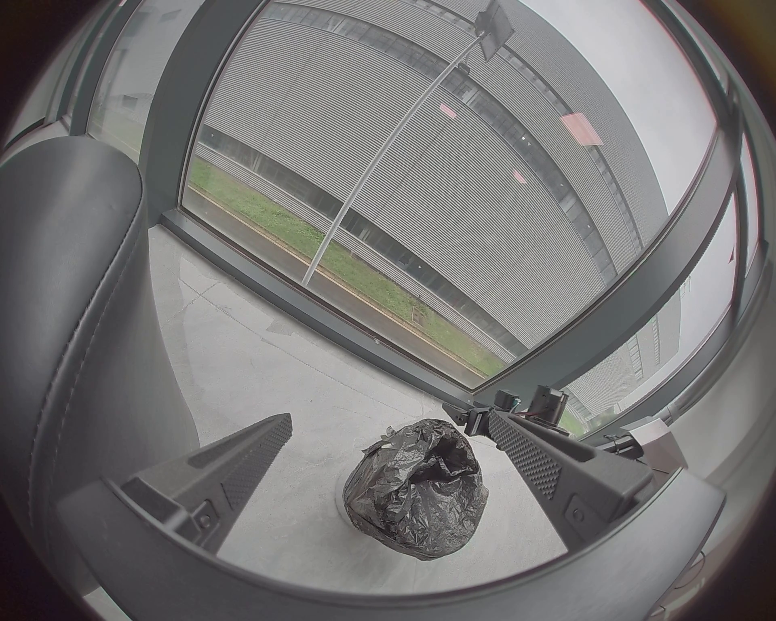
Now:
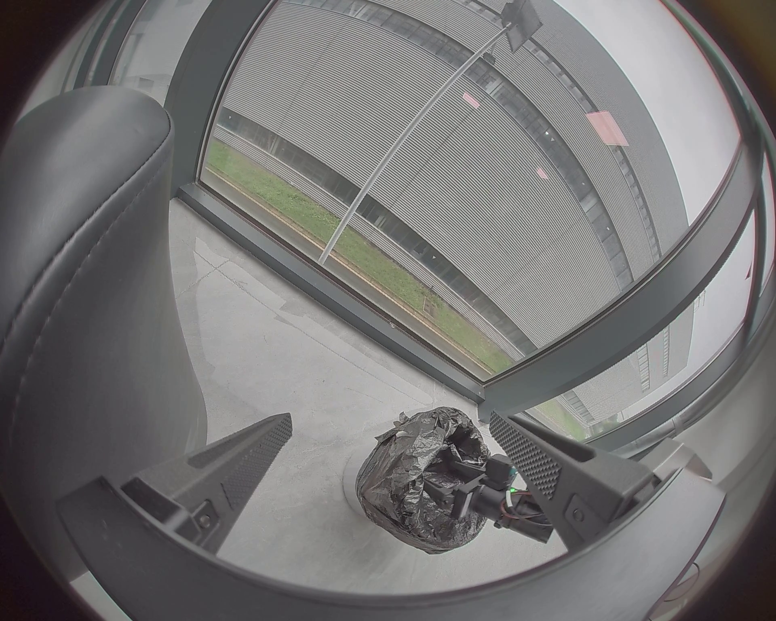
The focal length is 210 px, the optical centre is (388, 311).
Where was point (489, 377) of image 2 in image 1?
[479, 383]
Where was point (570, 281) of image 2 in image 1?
[556, 281]
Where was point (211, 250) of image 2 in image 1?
[197, 271]
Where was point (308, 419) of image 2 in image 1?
[298, 440]
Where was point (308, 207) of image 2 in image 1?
[292, 224]
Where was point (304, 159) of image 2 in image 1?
[286, 176]
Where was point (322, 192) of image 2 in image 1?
[304, 208]
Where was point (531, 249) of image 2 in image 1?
[515, 253]
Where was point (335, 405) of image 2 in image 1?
[329, 421]
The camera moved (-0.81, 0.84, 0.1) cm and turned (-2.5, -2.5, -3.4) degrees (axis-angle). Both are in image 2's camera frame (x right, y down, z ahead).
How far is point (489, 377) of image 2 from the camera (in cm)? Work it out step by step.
In image 1: (479, 383)
Lens distortion: too large to triangulate
Depth ≈ 79.7 cm
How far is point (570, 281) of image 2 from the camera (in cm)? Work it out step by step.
In image 1: (556, 281)
Lens distortion: too large to triangulate
Depth ≈ 50.3 cm
